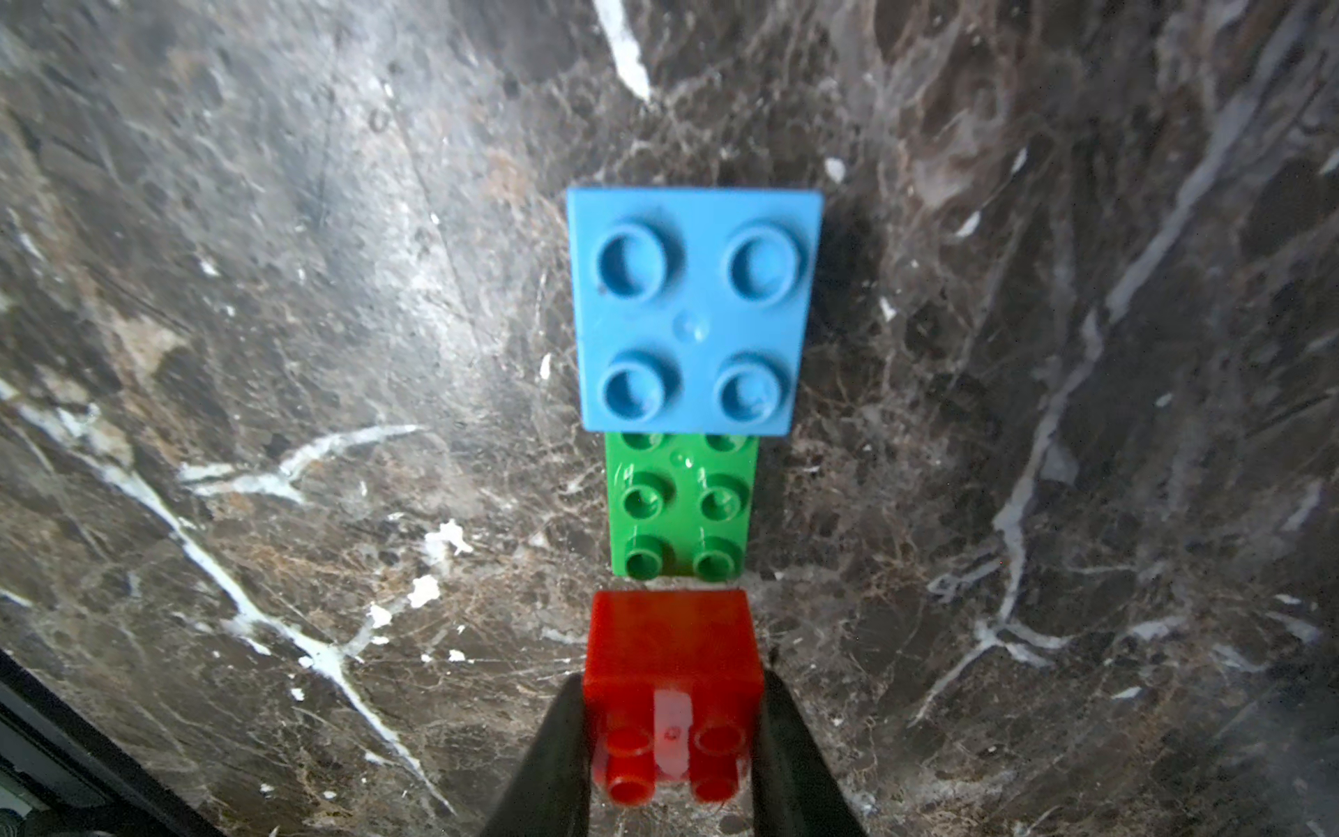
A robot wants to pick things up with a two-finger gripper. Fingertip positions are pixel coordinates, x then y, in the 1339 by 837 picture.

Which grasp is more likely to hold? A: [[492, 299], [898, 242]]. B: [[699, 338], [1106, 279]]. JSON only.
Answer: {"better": "A", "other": "finger_hits_object"}

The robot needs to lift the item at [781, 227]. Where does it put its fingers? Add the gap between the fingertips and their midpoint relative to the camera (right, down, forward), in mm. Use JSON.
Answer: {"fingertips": [[539, 270], [832, 280]], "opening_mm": 55, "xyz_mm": [4, -27, 88]}

